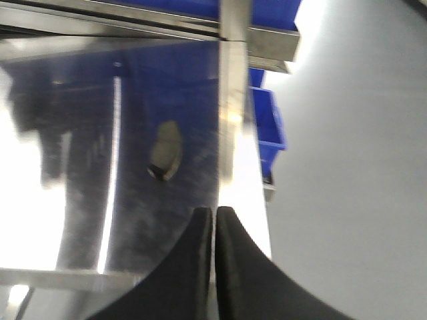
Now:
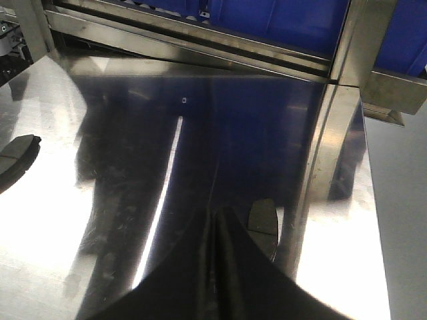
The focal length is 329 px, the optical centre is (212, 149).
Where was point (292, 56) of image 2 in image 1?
[188, 22]
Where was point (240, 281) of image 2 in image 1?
on the gripper
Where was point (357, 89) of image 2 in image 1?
[243, 43]
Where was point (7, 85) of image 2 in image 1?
out of view
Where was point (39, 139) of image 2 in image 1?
out of view
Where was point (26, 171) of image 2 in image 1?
out of view
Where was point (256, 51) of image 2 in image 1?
[158, 21]
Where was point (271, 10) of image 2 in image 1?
out of view
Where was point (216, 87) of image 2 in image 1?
[126, 52]
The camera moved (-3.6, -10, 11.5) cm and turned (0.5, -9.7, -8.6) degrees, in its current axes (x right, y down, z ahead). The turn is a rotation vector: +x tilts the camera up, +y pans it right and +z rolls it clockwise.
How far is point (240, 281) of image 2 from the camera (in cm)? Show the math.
Same point in image 1: it moves with the camera, so can't triangulate
Depth by eye ≈ 7.1 cm
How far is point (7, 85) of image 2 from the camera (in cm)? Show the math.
Same point in image 1: out of view, so can't triangulate
Depth by eye ≈ 58.1 cm
